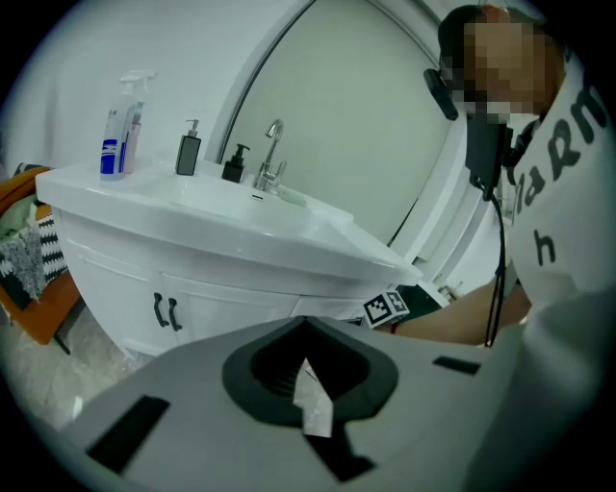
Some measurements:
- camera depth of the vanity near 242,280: 0.250m
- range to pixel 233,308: 0.285m
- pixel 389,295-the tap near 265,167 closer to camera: pixel 389,295
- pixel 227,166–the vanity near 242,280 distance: 0.423m
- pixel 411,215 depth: 1.213m
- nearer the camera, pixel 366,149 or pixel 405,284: pixel 405,284
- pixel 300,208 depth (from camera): 0.584m
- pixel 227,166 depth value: 0.436m
